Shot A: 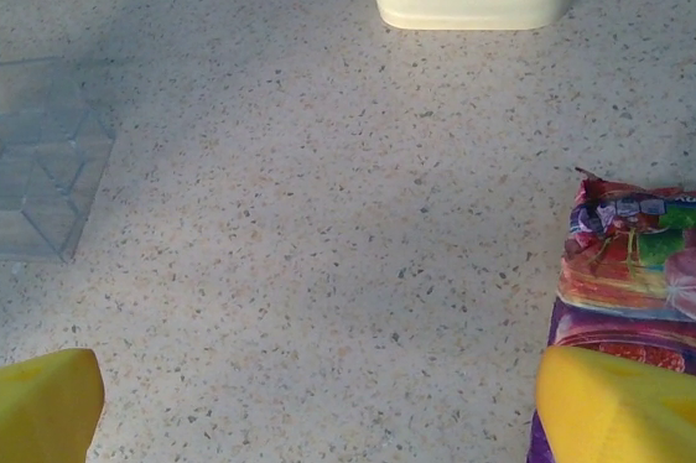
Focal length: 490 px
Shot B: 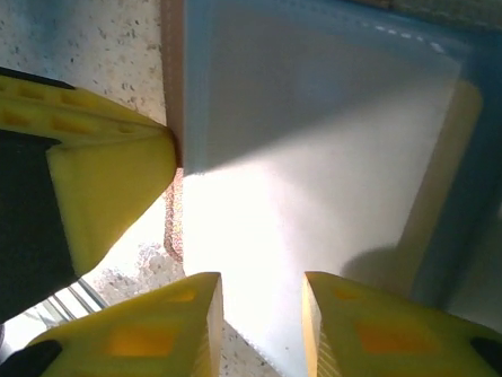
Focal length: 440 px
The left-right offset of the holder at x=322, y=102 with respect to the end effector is one centimetre to the right.
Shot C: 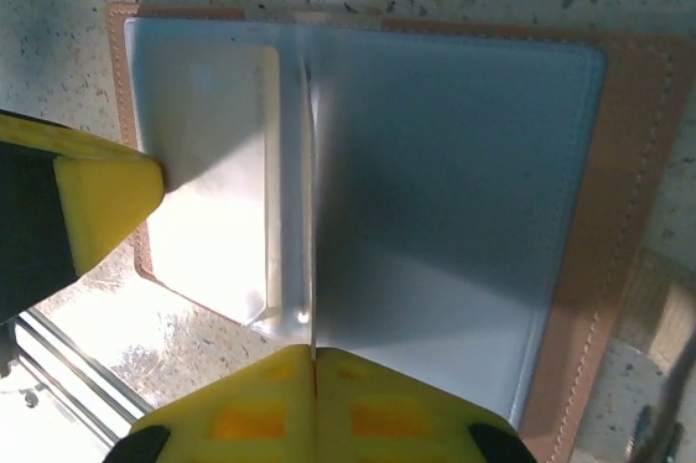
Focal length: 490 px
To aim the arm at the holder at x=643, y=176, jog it six centimetres to the right and three centimetres up.
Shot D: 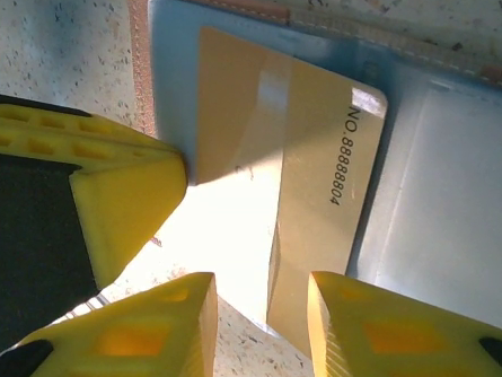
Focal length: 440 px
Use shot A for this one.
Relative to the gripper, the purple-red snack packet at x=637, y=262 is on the right.
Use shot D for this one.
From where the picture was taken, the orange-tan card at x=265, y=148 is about twelve centimetres away.
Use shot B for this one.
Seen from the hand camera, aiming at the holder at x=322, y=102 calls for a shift up.
